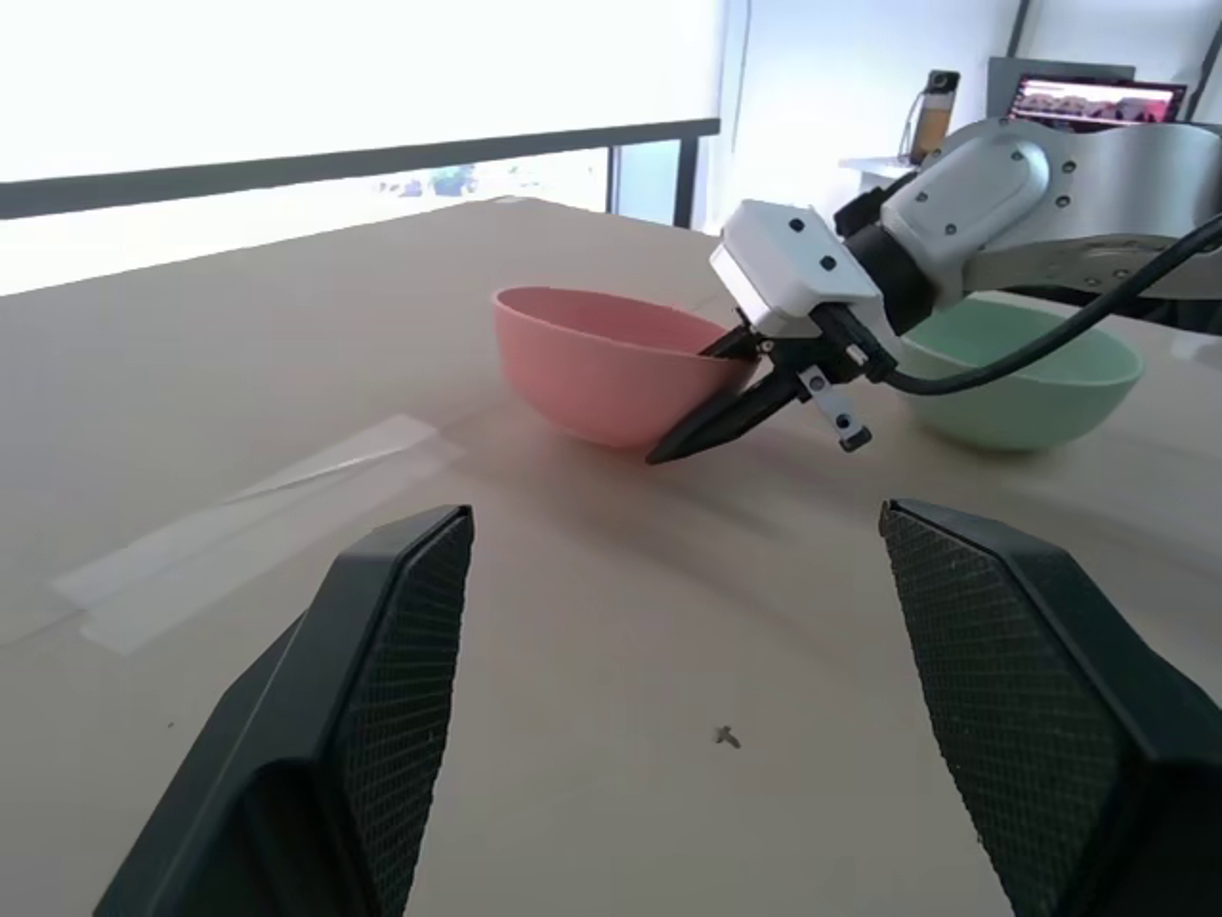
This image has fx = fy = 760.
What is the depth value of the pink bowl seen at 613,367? 324 mm.
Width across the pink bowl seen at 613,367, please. 102 mm.
